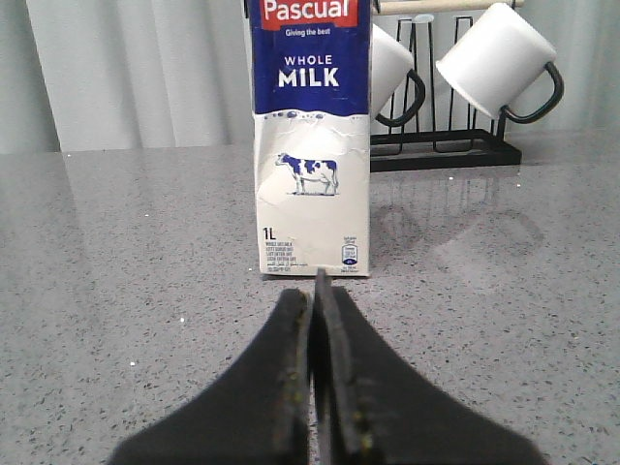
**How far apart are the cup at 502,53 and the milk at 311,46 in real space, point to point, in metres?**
~0.284 metres

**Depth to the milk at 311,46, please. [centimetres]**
Close to 26.9 centimetres.

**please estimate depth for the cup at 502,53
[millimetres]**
About 471 millimetres.

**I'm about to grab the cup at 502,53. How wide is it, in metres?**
Around 0.116 metres across.

